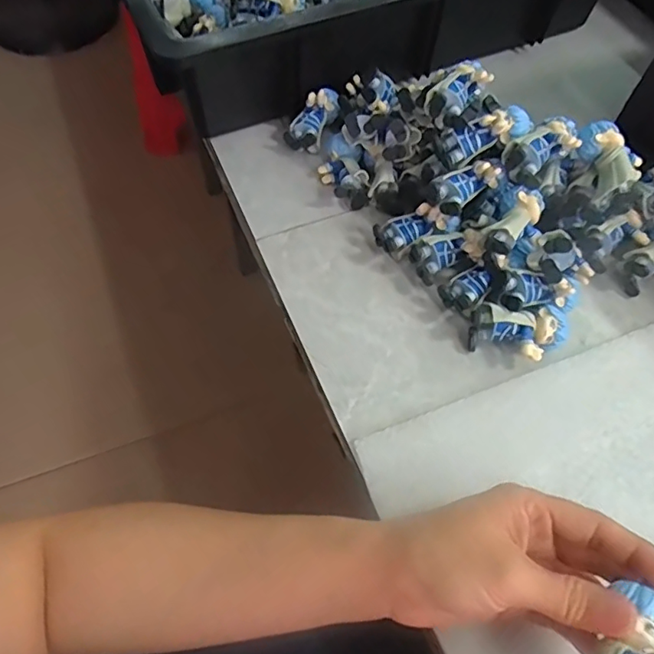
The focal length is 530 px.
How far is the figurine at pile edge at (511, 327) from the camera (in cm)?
34.5
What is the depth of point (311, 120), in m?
0.416
